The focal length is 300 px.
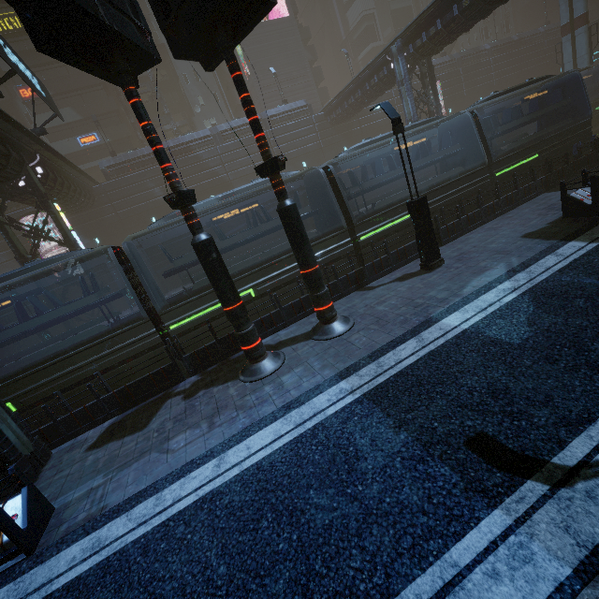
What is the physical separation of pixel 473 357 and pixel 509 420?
164 cm

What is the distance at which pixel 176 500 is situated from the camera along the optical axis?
524 centimetres

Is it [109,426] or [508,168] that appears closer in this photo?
[109,426]

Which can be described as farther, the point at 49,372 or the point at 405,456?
the point at 49,372

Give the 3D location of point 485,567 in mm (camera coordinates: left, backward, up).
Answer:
(-1852, -2986, -2674)

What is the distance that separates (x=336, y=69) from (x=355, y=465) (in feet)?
273

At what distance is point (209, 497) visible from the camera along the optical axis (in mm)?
5035

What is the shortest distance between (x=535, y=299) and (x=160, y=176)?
3338 cm

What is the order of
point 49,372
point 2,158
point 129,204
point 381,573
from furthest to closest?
point 129,204 > point 2,158 > point 49,372 > point 381,573

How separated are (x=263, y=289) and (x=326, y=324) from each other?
362 cm

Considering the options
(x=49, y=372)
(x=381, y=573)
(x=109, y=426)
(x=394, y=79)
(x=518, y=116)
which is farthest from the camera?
(x=394, y=79)

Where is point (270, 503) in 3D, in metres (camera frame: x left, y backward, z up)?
(0.44, -4.52, -3.07)

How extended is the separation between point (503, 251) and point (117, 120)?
4446 centimetres

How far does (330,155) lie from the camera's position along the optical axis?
37031 millimetres

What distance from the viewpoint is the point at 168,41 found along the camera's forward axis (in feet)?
23.8

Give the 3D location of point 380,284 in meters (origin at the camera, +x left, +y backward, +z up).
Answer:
(-3.00, -11.09, 0.54)

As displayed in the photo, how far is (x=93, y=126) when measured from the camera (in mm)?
35938

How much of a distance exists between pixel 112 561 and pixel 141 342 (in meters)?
6.85

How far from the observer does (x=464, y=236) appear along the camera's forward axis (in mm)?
12672

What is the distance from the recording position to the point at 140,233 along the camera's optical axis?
102ft

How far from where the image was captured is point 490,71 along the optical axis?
4331 cm

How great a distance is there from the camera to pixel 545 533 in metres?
3.06

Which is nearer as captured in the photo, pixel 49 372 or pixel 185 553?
pixel 185 553
